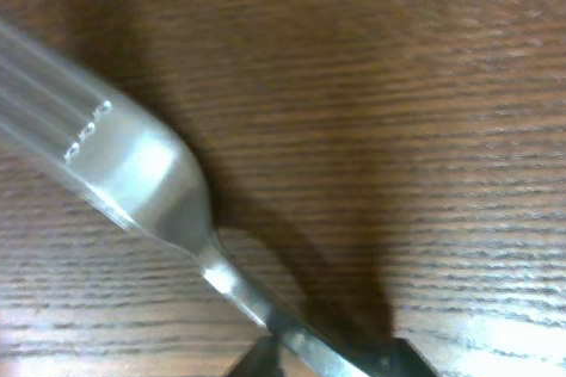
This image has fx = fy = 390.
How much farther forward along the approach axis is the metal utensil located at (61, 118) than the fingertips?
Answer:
1.6 cm.
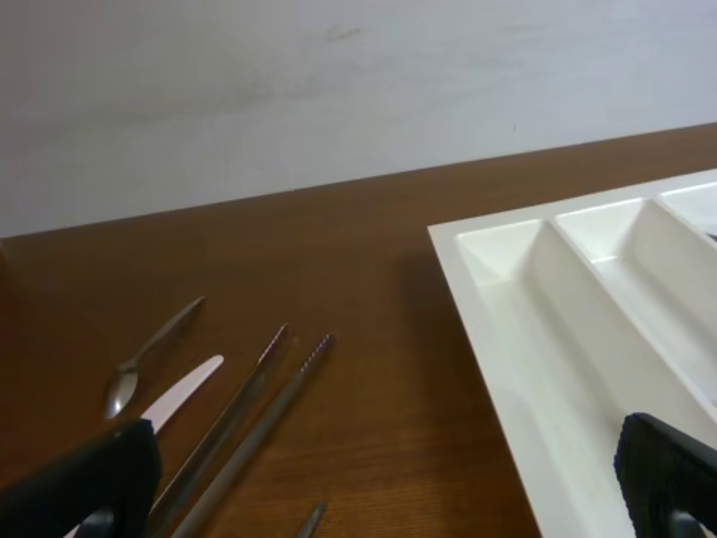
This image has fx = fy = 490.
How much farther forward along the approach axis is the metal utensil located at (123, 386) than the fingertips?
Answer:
21.2 cm.
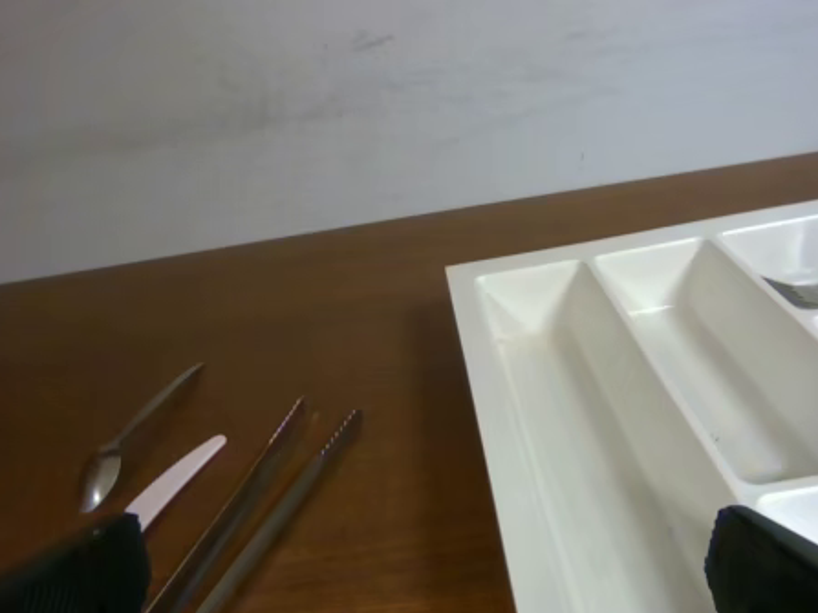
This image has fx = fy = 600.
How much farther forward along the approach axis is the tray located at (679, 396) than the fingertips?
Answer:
16.5 cm.
